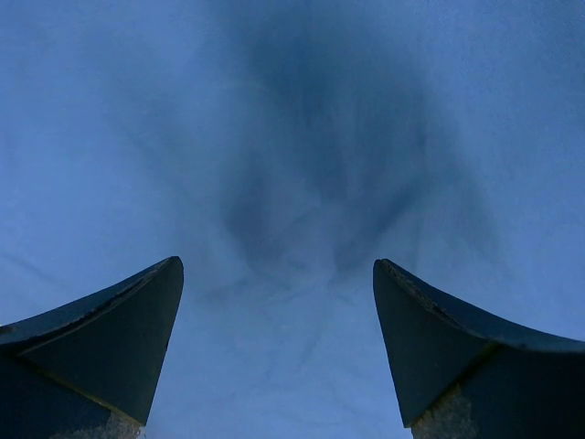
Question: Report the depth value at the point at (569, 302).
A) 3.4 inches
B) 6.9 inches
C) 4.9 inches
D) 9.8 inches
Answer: B

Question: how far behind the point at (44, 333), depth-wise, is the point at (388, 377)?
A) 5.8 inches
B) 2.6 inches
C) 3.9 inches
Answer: A

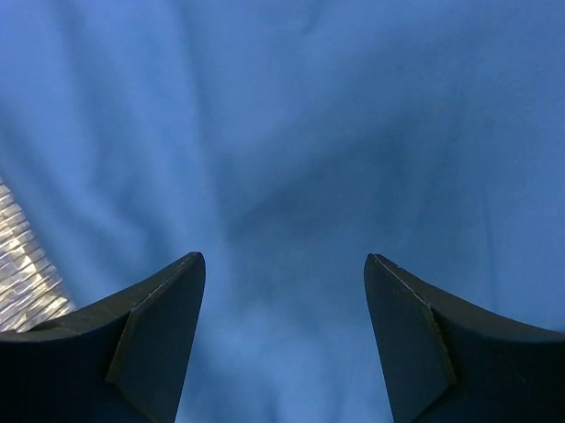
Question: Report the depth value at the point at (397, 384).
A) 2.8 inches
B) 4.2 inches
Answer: B

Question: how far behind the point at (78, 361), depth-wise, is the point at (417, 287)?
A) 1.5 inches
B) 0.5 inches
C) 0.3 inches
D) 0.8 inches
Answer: A

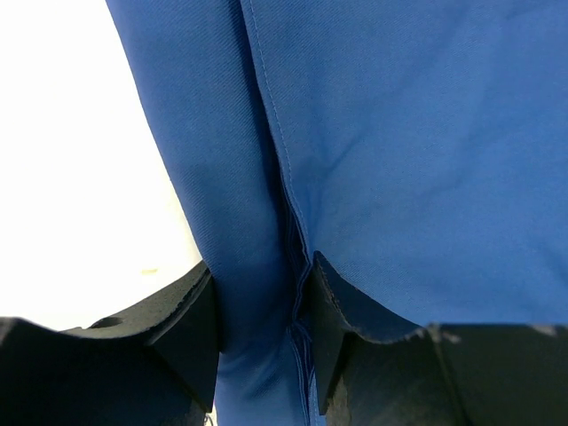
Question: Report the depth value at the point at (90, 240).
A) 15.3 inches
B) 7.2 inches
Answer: B

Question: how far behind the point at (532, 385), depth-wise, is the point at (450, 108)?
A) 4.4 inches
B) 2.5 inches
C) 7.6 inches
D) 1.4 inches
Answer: A

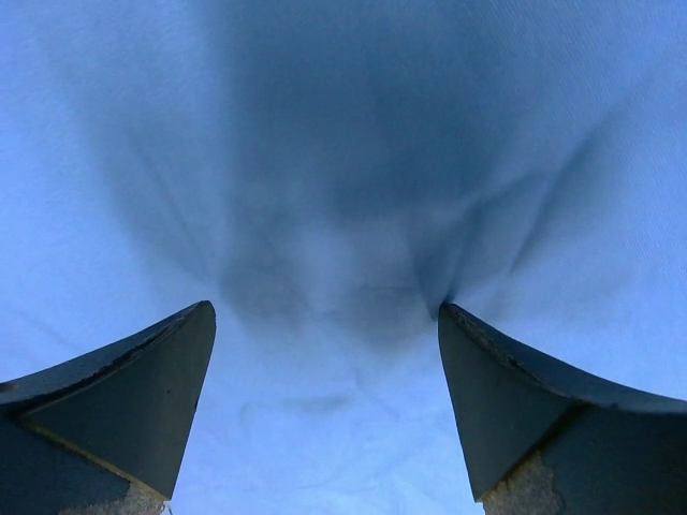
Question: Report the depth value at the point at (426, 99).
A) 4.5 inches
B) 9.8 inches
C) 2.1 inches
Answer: A

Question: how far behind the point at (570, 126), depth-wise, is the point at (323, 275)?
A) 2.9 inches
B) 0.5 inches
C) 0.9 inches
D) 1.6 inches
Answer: D

